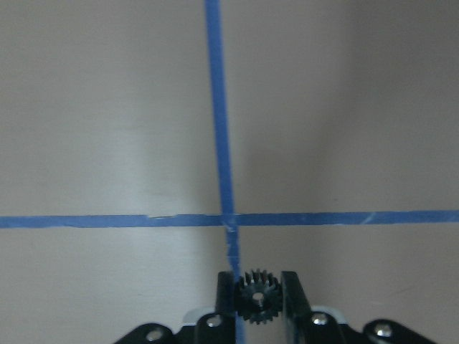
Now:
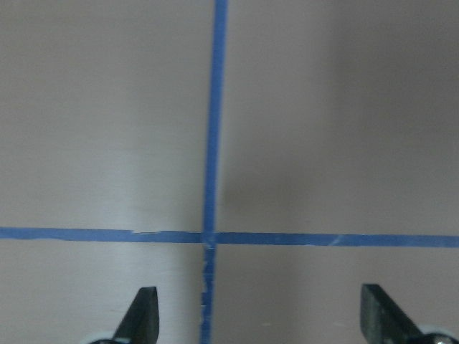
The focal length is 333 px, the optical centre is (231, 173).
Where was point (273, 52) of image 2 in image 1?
out of view
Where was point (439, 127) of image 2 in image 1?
out of view
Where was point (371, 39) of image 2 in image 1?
out of view
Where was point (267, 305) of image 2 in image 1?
out of view
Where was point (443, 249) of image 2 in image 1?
out of view
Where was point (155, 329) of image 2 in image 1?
on the gripper
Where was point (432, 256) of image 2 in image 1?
out of view
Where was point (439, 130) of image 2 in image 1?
out of view
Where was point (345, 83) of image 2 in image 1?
out of view
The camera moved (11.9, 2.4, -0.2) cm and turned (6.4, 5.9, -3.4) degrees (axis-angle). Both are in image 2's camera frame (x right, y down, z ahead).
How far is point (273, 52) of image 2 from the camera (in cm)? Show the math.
In image 1: out of view, so can't triangulate
Depth by eye ≈ 24.2 cm
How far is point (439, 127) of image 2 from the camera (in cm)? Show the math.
In image 1: out of view, so can't triangulate
Depth by eye ≈ 25.3 cm
